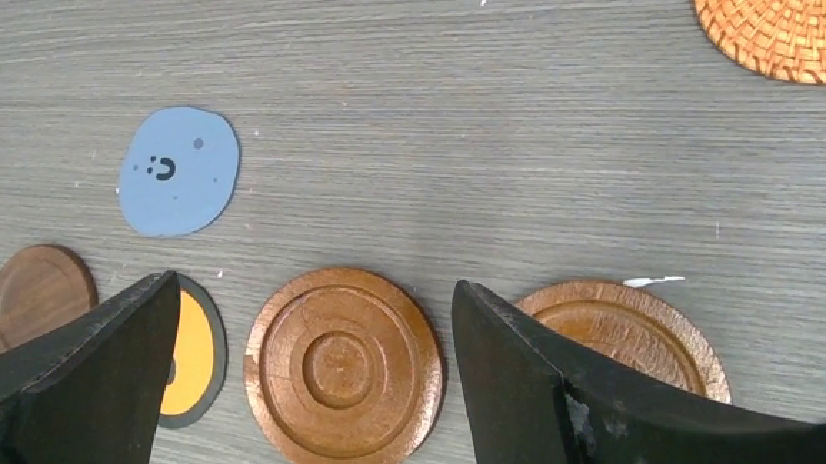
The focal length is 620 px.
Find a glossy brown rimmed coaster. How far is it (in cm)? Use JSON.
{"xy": [342, 363], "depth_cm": 32.8}
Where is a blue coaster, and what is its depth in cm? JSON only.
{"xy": [182, 159], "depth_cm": 38.2}
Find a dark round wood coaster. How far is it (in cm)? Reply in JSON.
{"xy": [43, 291], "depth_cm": 40.5}
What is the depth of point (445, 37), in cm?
33.2
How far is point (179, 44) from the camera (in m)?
0.395
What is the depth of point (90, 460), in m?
0.097
